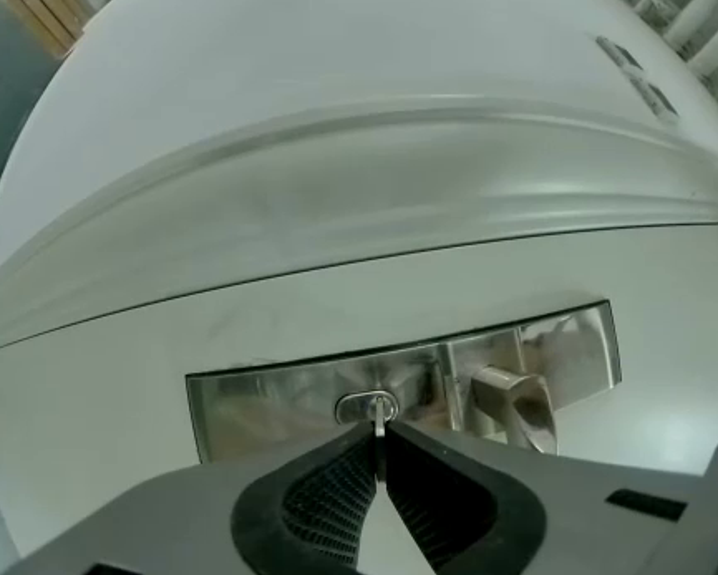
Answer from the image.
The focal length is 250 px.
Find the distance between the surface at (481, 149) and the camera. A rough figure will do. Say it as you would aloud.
One hundred fifty-six millimetres.
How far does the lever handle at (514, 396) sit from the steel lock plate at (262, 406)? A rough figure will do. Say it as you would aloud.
One hundred forty-five millimetres.
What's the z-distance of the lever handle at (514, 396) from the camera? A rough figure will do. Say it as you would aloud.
Ninety-one millimetres.
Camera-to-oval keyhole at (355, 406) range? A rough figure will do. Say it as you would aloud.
One hundred forty-two millimetres.
